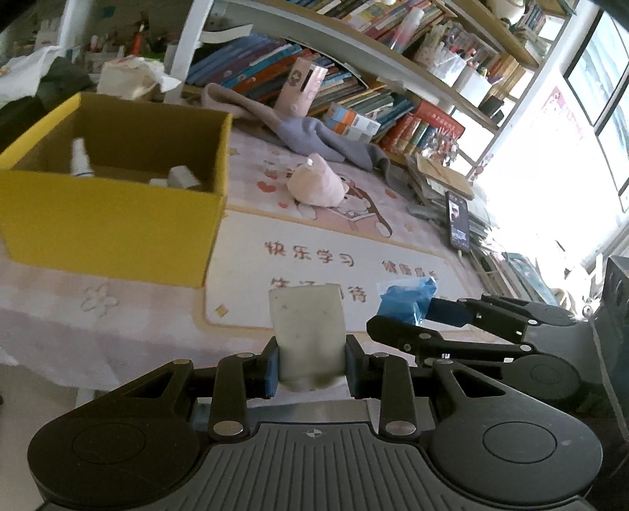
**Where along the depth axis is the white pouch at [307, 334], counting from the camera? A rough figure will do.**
The depth is 12 cm.

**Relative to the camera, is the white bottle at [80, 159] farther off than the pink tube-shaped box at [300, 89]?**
nope

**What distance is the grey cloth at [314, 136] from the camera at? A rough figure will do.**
The depth is 63 cm.

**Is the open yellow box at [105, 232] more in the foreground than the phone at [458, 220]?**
yep

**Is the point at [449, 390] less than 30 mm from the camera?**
nope

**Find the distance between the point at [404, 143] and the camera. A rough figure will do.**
About 91 cm.

